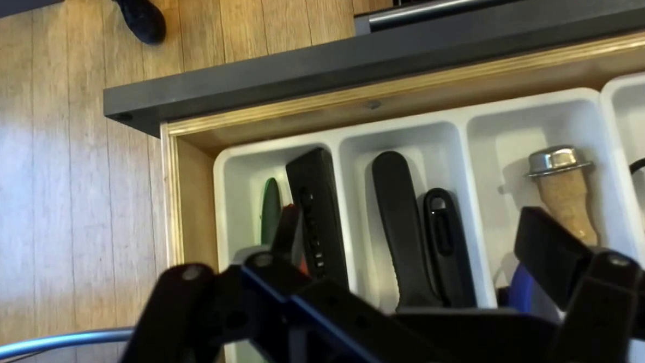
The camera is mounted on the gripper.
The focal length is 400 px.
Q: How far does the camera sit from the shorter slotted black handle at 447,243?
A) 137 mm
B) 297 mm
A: B
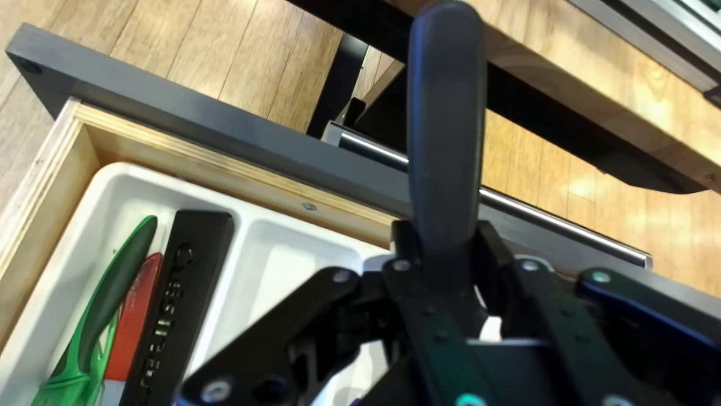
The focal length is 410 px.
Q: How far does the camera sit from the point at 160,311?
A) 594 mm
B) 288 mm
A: B
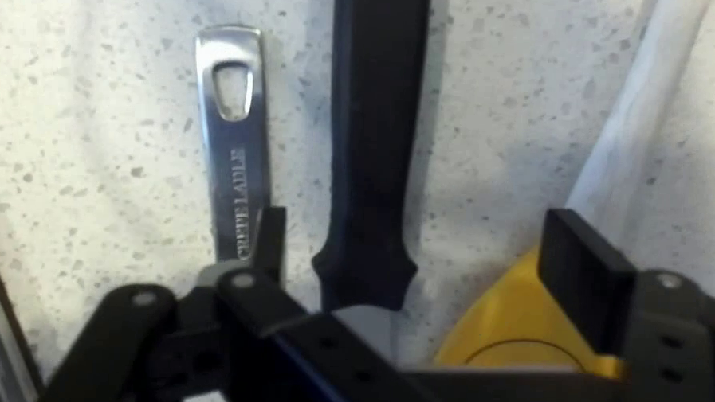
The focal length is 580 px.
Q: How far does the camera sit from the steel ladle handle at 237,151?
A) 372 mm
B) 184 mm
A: B
